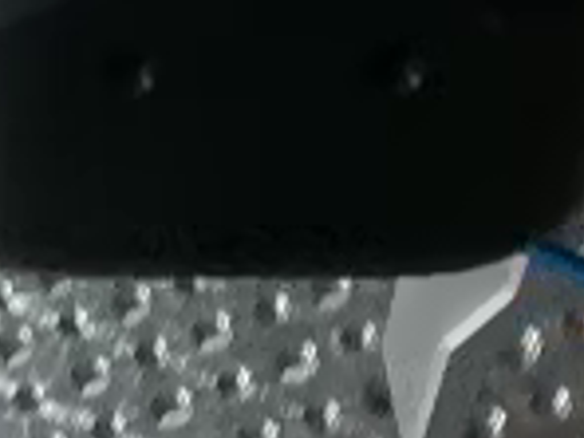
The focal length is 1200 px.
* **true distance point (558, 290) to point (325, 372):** 52 mm.
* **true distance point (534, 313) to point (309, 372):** 48 mm.
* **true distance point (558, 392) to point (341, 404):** 43 mm.
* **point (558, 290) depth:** 265 mm.
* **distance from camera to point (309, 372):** 256 mm.
